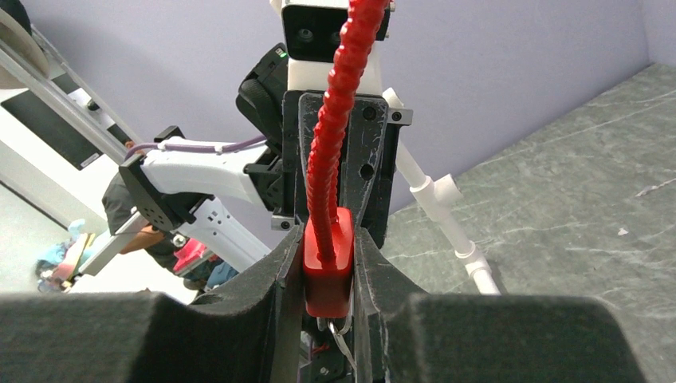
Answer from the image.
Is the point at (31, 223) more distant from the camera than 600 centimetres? No.
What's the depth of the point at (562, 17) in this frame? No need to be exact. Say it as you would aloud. Sixty-four centimetres.
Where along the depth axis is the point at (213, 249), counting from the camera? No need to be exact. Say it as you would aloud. Fifty-three centimetres.
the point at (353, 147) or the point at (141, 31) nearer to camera The point at (353, 147).
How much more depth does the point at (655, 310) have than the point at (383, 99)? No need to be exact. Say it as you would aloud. Seventeen centimetres.
